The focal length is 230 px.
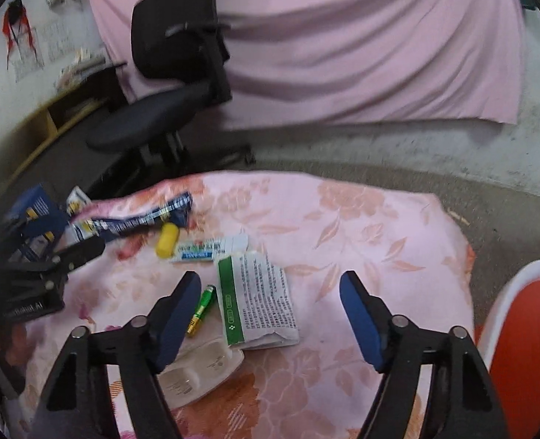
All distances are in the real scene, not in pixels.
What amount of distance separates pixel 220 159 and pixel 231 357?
3.293 feet

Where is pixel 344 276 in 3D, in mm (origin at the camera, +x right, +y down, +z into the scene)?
(37, 29, 107)

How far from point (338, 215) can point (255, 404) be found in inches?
6.04

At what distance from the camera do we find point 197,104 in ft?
1.76

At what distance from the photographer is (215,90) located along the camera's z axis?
1.877ft

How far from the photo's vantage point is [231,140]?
42.96 inches

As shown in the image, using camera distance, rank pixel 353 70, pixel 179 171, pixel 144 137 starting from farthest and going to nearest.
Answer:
1. pixel 179 171
2. pixel 353 70
3. pixel 144 137

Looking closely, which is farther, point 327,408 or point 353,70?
point 353,70

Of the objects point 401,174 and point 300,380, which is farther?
point 401,174

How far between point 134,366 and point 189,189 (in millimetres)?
208

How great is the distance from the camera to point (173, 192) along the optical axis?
9.32 inches

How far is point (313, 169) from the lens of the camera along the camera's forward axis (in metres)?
1.03

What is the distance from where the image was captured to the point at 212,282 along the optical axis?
162 mm

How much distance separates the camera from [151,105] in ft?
1.76

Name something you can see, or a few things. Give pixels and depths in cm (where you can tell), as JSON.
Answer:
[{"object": "clear plastic blister", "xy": [198, 370]}, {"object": "folded green-edged leaflet", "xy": [261, 296], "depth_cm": 13.2}, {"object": "green battery", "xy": [202, 309]}]

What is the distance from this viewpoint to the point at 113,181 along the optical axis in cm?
112.8

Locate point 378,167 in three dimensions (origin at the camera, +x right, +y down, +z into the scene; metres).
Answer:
(0.517, -0.246, 0.980)

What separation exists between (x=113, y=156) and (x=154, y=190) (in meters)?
1.25
